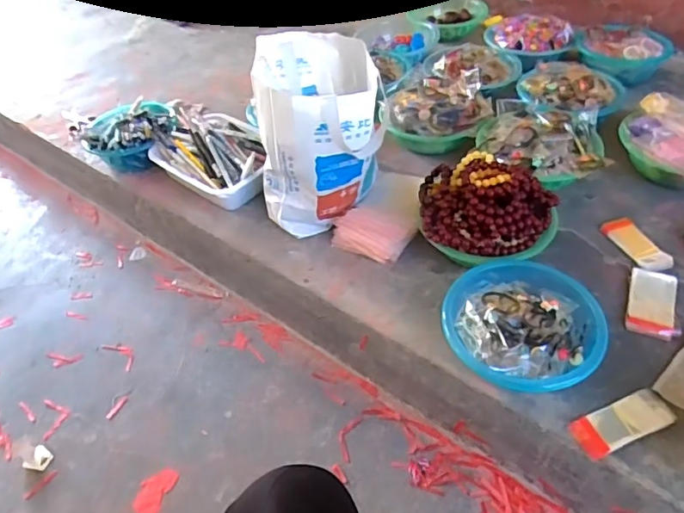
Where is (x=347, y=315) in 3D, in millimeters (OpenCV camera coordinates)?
(9, 103, 916)

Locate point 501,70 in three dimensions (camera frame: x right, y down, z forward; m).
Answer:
(0.396, -0.464, 1.312)

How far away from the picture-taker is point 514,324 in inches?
30.27

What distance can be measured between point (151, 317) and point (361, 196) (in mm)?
547

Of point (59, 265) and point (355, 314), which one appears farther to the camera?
point (59, 265)

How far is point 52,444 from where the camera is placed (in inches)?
38.39

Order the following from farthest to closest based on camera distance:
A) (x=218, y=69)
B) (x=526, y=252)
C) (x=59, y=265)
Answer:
(x=218, y=69) > (x=59, y=265) > (x=526, y=252)

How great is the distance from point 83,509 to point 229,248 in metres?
0.517

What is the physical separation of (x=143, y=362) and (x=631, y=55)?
1.370 metres

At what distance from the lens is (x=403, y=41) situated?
1.550 m

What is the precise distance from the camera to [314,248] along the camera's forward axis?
3.336ft

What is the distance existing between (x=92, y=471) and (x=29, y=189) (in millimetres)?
991

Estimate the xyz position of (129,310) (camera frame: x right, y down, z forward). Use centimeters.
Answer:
(-48.5, 12.3, 120.2)

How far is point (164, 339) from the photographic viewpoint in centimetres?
112.9

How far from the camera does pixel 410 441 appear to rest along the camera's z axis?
92.7 centimetres

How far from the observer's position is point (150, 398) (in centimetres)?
102.8

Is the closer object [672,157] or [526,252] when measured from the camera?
[526,252]

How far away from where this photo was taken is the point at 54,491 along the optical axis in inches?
35.87

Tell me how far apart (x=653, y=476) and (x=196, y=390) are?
775 millimetres

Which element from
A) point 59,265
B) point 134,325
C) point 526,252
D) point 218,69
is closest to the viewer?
point 526,252

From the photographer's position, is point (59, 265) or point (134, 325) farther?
point (59, 265)

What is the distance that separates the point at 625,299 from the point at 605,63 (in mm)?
758

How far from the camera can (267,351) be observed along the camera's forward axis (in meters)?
1.089
